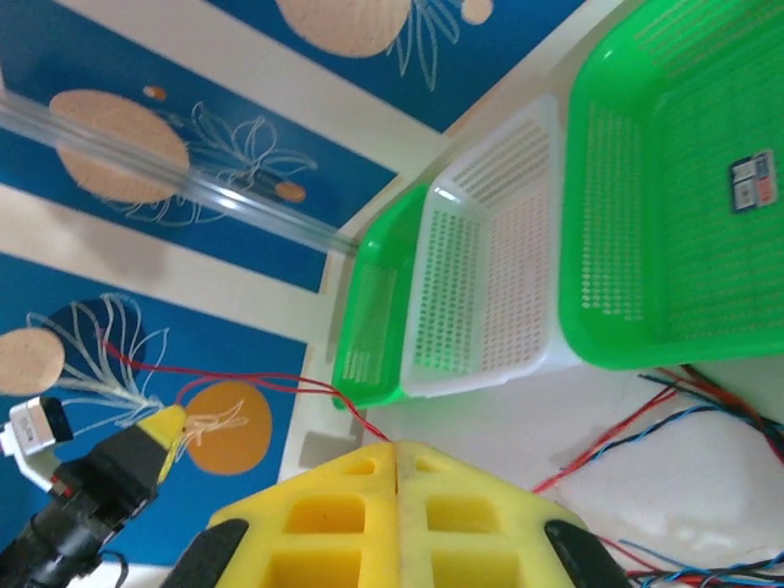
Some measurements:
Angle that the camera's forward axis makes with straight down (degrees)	65°
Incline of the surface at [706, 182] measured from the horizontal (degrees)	1°
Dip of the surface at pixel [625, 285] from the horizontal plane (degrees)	79°
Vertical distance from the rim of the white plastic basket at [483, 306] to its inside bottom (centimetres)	10.0 centimeters
